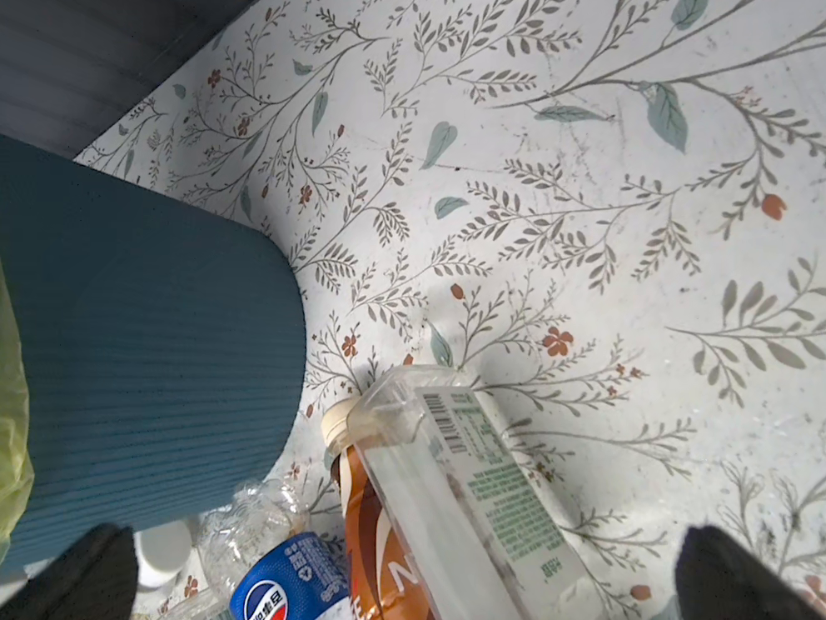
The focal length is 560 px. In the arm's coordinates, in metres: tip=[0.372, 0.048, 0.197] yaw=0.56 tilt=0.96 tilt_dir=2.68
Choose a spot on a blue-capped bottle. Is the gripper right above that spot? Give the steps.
Blue-capped bottle: pixel (272, 569)
Going straight down, the gripper lands at: (665, 475)
Gap right in the image ≈ -0.190 m
Gap up in the image ≈ -0.046 m
Image right, in the arm's axes = (cos(yaw), sin(yaw)) = (cos(0.56), sin(0.56)) = (0.847, 0.531)
Image up, in the arm's axes = (-sin(yaw), cos(yaw)) = (-0.531, 0.847)
Move = gap right × image right + gap up × image up = -0.190 × (0.847, 0.531) + (-0.046) × (-0.531, 0.847) = (-0.137, -0.140) m
New position = tip + move = (0.372, 0.048) + (-0.137, -0.140) = (0.235, -0.092) m
Distance to move = √((-0.137)² + (-0.140)²) = 0.196 m
Lined up (within 0.02 m)? 0.196 ≥ 0.02, so no
